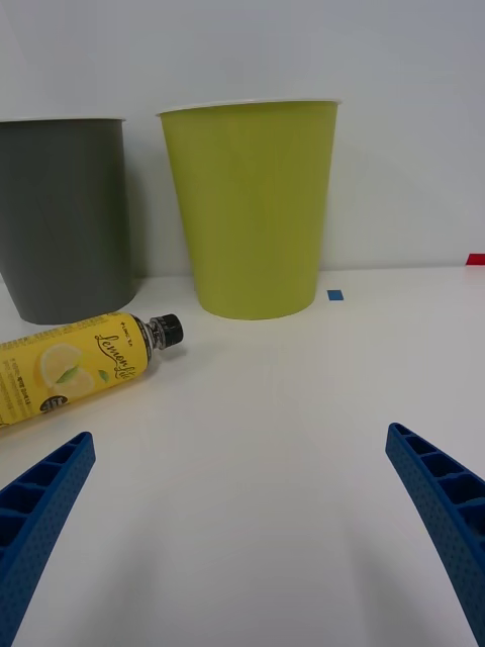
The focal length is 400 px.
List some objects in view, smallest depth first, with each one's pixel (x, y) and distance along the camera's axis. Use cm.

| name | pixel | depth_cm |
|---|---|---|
| yellow lemon drink bottle | [41, 372] | 30.4 |
| yellow-green bin | [251, 179] | 39.8 |
| dark gray bin | [65, 246] | 46.2 |

